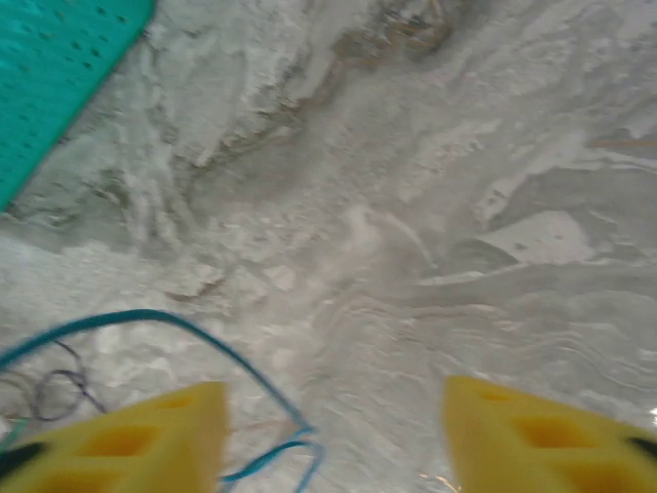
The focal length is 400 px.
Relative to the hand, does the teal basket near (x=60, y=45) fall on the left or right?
My answer: left.
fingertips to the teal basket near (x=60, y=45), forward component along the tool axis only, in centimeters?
14.4 cm ahead.
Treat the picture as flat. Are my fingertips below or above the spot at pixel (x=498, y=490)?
The fingertips appear above the spot at pixel (x=498, y=490) in the picture.
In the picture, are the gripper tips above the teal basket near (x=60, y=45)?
No.
